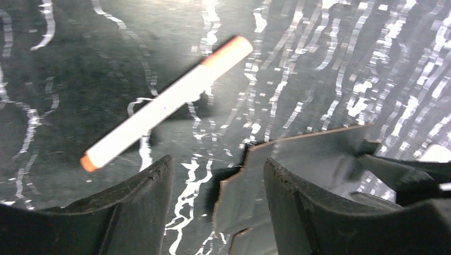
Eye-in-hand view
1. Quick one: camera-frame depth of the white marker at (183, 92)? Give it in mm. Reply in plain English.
From the lens, the white marker at (183, 92) is about 139mm away.
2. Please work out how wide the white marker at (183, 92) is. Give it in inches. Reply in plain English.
To grasp the white marker at (183, 92), the gripper must open about 0.5in.
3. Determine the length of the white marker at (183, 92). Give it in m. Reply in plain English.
Judging from the image, the white marker at (183, 92) is about 0.129m long.
